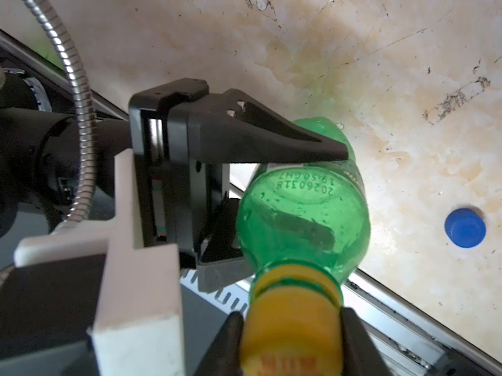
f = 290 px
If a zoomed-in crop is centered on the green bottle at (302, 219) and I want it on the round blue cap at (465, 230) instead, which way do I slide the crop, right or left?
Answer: Right
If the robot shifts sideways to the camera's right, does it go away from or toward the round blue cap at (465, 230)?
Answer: Toward
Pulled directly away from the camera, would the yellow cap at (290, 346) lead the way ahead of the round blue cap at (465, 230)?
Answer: No
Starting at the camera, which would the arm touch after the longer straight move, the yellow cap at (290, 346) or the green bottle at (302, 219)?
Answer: The green bottle
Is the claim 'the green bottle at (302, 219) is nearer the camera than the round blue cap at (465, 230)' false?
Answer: No
